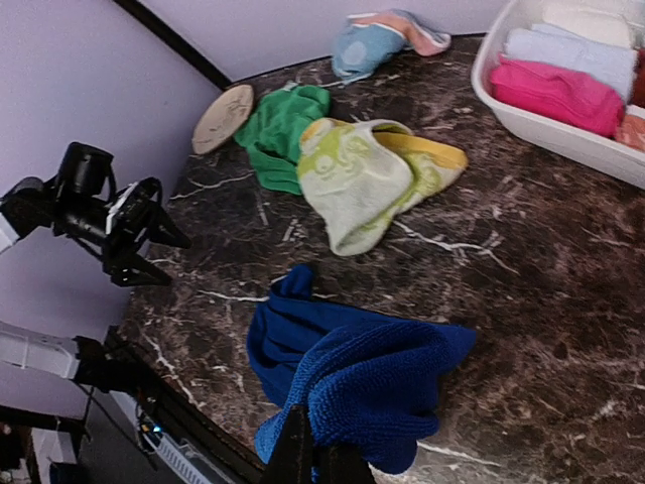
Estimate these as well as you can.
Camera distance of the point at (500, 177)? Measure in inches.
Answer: The depth is 14.3 inches.
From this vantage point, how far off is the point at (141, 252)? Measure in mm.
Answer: Looks like 773 millimeters.
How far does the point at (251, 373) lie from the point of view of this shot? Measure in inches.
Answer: It's 17.9 inches away.
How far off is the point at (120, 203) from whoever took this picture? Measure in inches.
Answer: Its depth is about 14.7 inches.
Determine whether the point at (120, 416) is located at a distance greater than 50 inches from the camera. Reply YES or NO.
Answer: NO
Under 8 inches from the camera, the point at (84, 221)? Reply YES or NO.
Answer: NO
